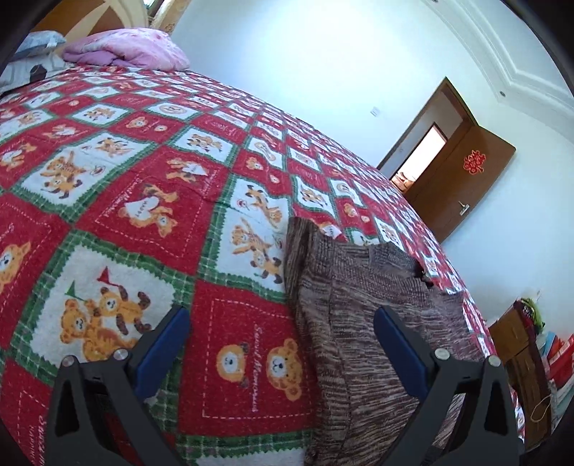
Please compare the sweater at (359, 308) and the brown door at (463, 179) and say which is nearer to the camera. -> The sweater.
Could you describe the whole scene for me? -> This is a tilted view of a bedroom, with a bed covered in a red, white and green patchwork-style bedspread printed with teddy bears. A greyish-brown knitted garment lies on the bed, and a pink bundle of fabric sits at the far left. Behind it are pale walls and an open brown door with a red decoration, while the dark gripper fingers show at the bottom edge.
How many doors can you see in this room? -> There is one door visible.
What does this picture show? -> It shows a greyish-brown knitted garment lying on a bed with a teddy bear patterned bedspread, seen from just behind a gripper's dark fingers.
